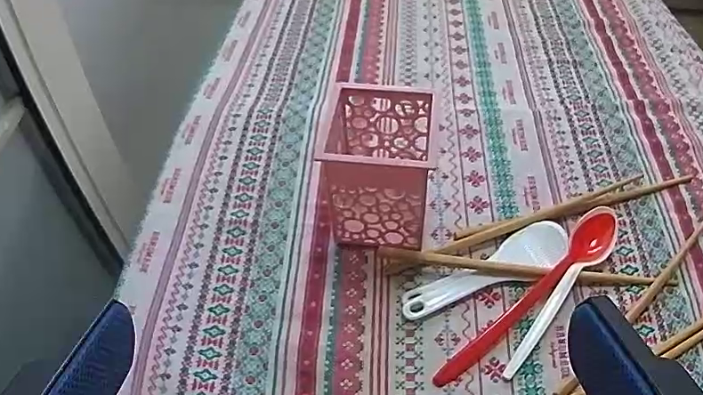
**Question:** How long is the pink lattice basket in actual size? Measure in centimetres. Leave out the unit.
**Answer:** 12.0

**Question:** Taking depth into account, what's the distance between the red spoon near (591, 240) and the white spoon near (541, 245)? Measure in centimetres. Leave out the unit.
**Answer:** 4.0

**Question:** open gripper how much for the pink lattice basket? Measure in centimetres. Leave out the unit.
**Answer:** 7.1

